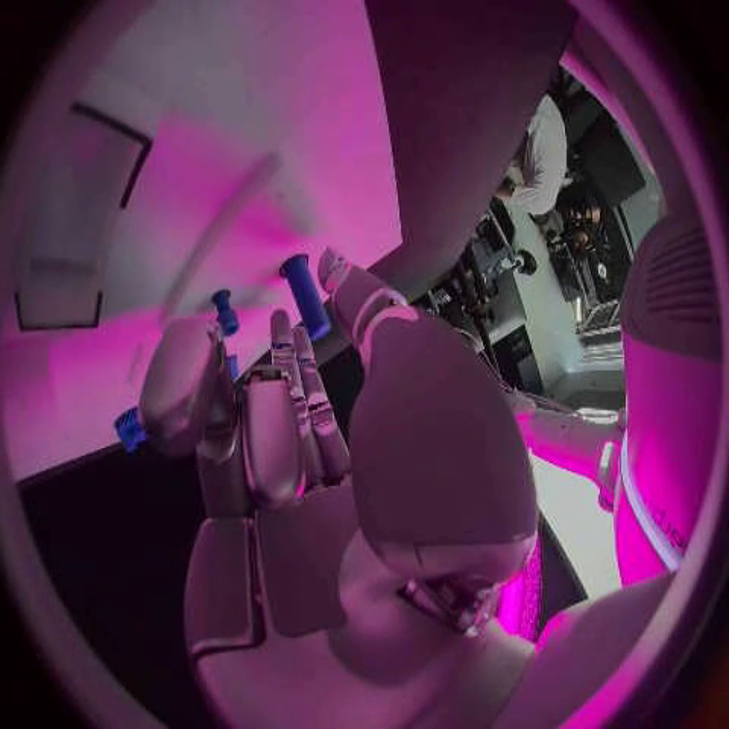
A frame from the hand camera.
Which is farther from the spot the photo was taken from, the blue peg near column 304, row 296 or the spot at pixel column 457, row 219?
the spot at pixel column 457, row 219
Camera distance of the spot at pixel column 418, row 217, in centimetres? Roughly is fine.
17 centimetres
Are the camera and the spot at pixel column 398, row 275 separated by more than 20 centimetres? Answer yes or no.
yes
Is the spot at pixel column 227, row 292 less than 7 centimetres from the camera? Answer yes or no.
no
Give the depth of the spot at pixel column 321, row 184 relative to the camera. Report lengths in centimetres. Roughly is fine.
9 centimetres
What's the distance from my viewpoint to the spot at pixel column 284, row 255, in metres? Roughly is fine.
0.12 metres
